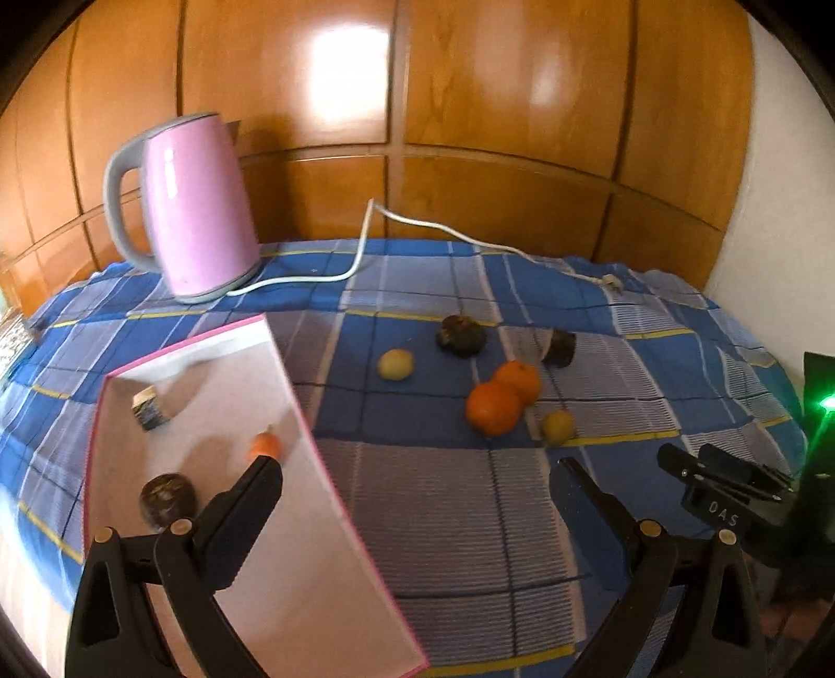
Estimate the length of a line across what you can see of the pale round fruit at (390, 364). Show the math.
Actual size ≈ 2.9 cm
Endpoints: (377, 364), (413, 364)
Size in the image = 413 − 377 = 36 px
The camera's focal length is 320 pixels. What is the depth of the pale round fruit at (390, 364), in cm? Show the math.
Depth = focal length × actual size ÷ size in the image = 320 × 2.9 ÷ 36 = 25.8 cm
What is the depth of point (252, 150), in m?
0.390
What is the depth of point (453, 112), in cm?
36.7
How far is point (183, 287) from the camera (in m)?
0.325
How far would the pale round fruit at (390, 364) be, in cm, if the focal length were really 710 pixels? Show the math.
Depth = focal length × actual size ÷ size in the image = 710 × 2.9 ÷ 36 = 57.2 cm
